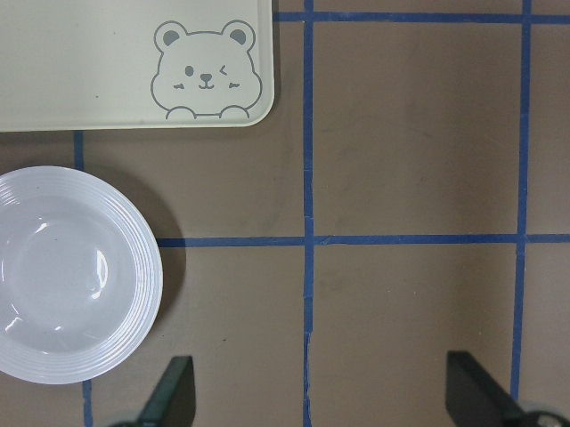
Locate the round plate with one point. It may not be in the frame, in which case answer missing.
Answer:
(61, 277)
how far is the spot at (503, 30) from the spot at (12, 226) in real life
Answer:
About 56.3 centimeters apart.
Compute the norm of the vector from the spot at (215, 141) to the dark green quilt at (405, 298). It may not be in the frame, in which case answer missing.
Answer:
missing
